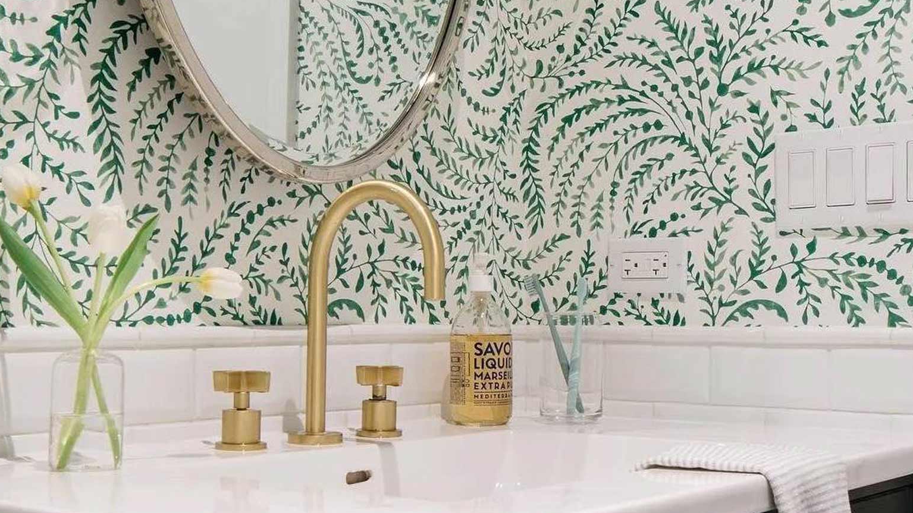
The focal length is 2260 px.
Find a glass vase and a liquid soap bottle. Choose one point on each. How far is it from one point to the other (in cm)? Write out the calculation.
Glass vase: pixel (87, 411), depth ≈ 215.6 cm
Liquid soap bottle: pixel (481, 356), depth ≈ 253.8 cm
Difference in the image plane ≈ 38.6 cm
Depth difference = 253.8 - 215.6 = 38.2 cm
Total distance = √(difference in the image plane² + depth difference²) = √(38.6² + 38.2²) = 54.3 cm
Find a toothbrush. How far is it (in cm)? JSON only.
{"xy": [577, 352], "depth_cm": 259.8}
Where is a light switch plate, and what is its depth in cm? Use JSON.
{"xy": [868, 175], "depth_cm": 254.9}
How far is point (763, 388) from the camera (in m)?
2.60
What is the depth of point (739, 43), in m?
2.69
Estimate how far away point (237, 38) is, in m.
2.40
